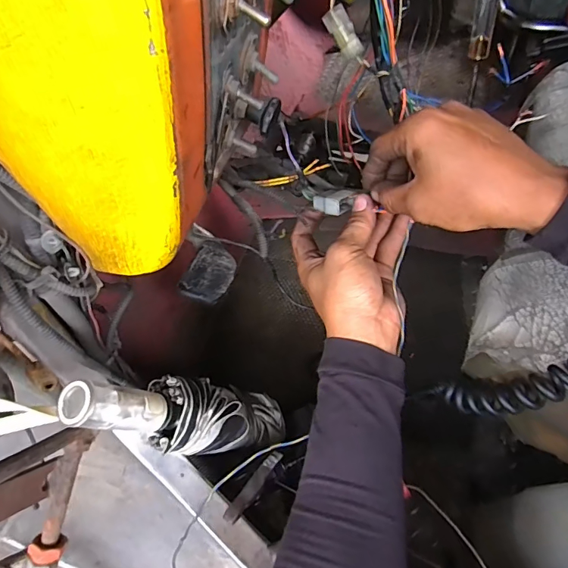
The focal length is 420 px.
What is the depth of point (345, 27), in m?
0.296
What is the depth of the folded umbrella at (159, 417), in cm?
39.0
